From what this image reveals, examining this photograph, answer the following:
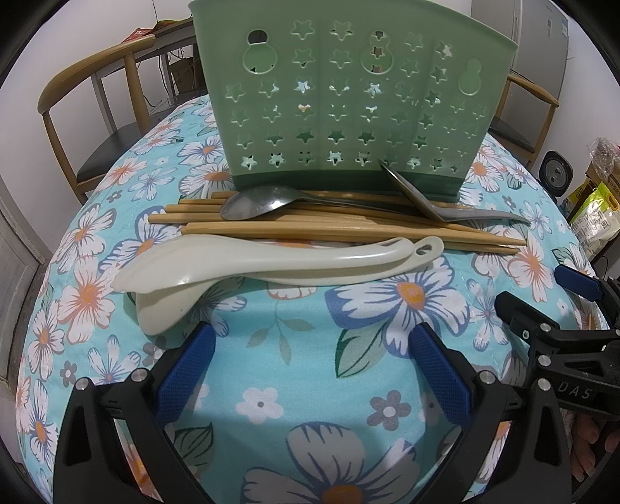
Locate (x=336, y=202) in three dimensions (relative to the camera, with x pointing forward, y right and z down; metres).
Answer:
(0.147, 0.016, -0.037)

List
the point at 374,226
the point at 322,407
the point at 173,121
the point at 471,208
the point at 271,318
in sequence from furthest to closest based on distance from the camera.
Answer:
the point at 173,121 → the point at 471,208 → the point at 374,226 → the point at 271,318 → the point at 322,407

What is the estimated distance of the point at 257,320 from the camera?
0.340 ft

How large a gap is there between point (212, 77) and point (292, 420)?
0.165 meters

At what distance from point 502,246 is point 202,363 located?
0.195 metres

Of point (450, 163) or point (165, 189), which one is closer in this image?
point (450, 163)

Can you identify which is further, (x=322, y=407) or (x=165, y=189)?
(x=165, y=189)

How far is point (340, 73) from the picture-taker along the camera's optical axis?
93 millimetres

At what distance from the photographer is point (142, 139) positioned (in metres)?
0.246

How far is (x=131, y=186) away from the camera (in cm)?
17.1

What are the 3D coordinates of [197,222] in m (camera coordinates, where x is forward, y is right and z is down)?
(0.142, -0.074, -0.025)

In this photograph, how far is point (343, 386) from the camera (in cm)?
8.6

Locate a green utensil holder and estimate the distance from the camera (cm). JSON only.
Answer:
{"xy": [341, 97], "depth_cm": 10.5}

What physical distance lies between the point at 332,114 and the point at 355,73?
0.029 metres

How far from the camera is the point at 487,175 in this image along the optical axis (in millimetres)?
181

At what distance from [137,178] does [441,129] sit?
0.858 feet

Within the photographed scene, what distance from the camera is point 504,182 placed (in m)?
0.177

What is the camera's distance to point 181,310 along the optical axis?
3.49 inches
